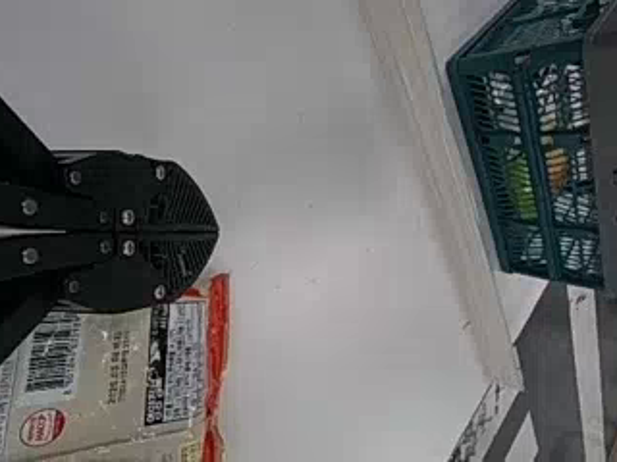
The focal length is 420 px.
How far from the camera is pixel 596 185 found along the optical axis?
364 millimetres

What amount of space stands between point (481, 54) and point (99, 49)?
0.311 metres

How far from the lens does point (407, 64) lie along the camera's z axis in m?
0.335

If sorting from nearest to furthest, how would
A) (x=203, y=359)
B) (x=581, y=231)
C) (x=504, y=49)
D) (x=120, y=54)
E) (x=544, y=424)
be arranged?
(x=120, y=54), (x=203, y=359), (x=504, y=49), (x=581, y=231), (x=544, y=424)

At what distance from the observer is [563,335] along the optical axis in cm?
310.5

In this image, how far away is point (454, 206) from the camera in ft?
1.324

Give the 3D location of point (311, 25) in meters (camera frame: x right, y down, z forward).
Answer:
(0.003, -0.145, 0.294)

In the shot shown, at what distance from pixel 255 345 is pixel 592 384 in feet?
15.923

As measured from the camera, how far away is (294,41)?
28.6 centimetres

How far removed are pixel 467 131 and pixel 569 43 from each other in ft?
0.428

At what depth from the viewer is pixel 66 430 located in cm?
21.8

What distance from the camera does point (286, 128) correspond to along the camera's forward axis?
0.956 ft

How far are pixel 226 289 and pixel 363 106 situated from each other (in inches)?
7.10

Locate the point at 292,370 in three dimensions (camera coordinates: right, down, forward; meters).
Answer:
(-0.012, 0.108, 0.327)

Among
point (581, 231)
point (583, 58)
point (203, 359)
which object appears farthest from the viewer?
point (581, 231)

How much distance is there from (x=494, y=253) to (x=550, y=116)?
7.89 inches

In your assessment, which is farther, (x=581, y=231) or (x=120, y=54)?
(x=581, y=231)

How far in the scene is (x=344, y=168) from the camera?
1.089ft

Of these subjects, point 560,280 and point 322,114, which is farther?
point 560,280

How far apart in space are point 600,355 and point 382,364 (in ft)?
15.621

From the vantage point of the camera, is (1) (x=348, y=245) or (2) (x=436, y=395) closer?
(1) (x=348, y=245)

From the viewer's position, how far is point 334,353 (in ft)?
1.162

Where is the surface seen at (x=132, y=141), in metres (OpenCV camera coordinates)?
(-0.093, -0.048, 0.231)
